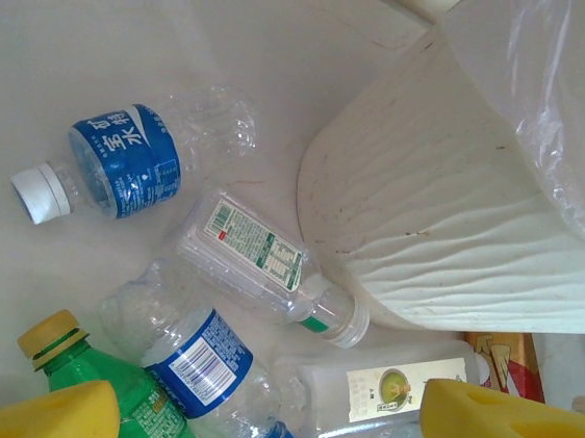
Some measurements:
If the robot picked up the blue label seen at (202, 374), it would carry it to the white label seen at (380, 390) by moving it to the right in the frame.
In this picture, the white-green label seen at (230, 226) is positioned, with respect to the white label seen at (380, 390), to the left.
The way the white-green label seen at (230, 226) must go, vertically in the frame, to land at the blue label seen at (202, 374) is down.
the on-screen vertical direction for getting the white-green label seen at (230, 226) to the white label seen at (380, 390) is down
